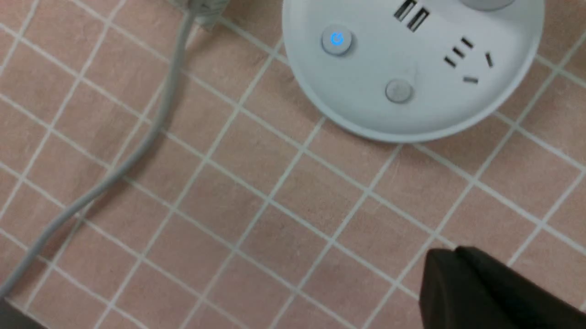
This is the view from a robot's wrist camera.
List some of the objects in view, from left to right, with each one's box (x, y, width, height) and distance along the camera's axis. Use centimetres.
- gray cable: [0, 6, 196, 295], 25.7 cm
- white round device: [282, 0, 263, 143], 22.0 cm

